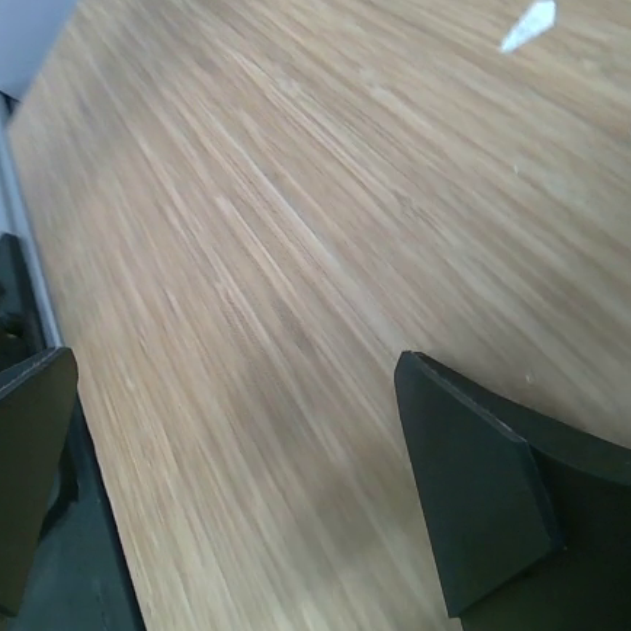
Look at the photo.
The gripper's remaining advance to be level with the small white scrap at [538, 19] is 76 millimetres.
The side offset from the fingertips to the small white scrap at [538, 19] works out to 84 millimetres to the right.
